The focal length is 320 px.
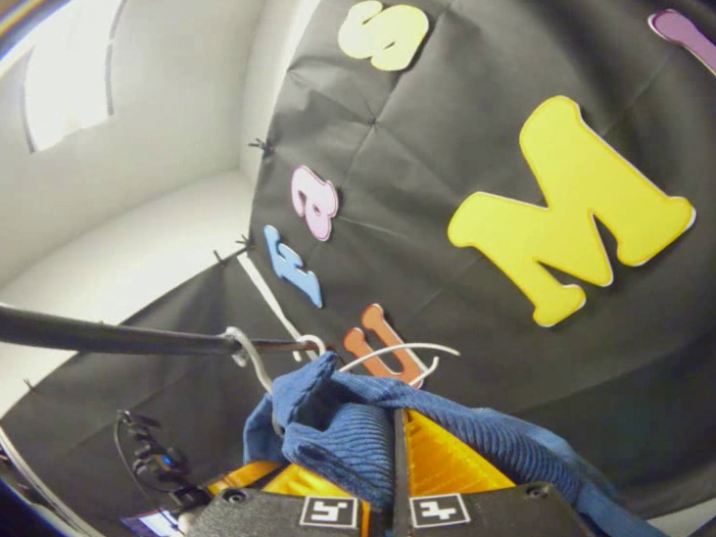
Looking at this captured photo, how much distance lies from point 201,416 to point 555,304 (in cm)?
136.1

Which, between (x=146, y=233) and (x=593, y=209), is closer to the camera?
(x=593, y=209)

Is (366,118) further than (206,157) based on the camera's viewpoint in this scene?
No

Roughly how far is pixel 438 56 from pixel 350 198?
16.62 inches

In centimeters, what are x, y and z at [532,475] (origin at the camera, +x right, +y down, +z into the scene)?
(6.4, 8.9, 8.0)

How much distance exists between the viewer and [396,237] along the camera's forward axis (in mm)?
664

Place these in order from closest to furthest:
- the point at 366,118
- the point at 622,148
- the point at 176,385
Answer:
the point at 622,148, the point at 366,118, the point at 176,385

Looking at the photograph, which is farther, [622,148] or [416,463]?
[622,148]

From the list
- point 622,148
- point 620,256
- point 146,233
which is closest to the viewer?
point 622,148

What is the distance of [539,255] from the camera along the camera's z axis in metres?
0.441

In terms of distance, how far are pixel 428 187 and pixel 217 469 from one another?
139.7 centimetres

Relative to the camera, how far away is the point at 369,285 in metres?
0.777

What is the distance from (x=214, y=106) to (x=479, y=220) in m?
2.045

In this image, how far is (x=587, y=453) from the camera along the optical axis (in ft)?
1.489

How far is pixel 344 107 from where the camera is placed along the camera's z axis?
66.3 cm

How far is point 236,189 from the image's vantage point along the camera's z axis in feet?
7.223

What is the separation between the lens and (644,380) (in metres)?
0.342

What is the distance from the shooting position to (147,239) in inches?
68.69

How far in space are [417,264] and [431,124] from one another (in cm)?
32.0

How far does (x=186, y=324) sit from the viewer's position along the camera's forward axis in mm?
1125

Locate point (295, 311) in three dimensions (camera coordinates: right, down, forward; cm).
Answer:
(-22.7, 17.2, 110.7)

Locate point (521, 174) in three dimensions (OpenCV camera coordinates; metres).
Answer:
(0.250, -0.170, 0.422)

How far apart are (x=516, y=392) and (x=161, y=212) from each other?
2.329 metres
